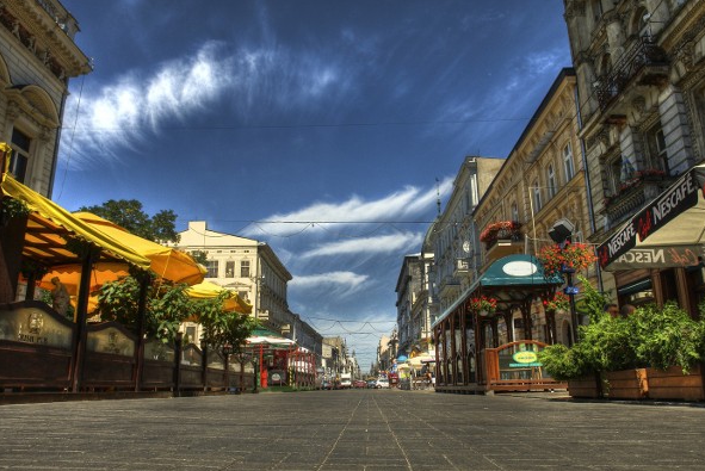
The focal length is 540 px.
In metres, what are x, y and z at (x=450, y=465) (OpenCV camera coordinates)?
(0.45, 1.06, 2.47)

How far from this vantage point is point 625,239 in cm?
768

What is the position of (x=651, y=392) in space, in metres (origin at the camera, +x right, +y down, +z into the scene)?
(4.65, 2.44, 8.30)

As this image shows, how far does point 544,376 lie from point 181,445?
16257mm

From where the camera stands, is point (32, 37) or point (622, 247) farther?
point (32, 37)

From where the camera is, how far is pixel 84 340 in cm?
933

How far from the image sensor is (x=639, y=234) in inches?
277

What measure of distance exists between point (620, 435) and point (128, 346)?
9.66 metres

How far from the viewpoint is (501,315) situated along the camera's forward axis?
19.4m

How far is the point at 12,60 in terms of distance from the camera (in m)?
18.0

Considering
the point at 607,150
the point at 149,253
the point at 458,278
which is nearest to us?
the point at 149,253

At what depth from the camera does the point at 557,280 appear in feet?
47.8

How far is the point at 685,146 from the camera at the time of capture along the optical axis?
13697 millimetres

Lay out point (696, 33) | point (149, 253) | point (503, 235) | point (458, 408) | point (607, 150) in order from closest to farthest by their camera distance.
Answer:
point (458, 408) → point (149, 253) → point (696, 33) → point (607, 150) → point (503, 235)

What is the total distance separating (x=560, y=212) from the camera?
2336 centimetres

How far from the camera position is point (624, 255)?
8.28 m

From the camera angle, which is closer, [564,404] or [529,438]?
[529,438]

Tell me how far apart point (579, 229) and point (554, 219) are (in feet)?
10.7

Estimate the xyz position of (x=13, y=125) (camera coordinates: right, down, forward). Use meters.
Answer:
(-11.44, -3.71, 18.28)

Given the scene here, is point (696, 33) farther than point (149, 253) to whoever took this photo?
Yes

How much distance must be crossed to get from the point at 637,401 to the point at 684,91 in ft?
31.1

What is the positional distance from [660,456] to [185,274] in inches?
445

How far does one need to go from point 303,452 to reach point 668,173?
1476 centimetres
